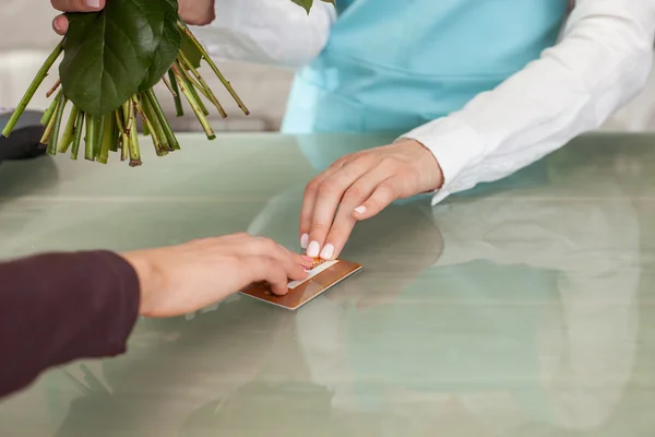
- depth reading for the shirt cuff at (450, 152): 45.7 in
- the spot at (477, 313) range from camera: 36.3 in
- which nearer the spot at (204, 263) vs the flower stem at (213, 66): The spot at (204, 263)
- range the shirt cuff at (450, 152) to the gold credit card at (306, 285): 10.6 in
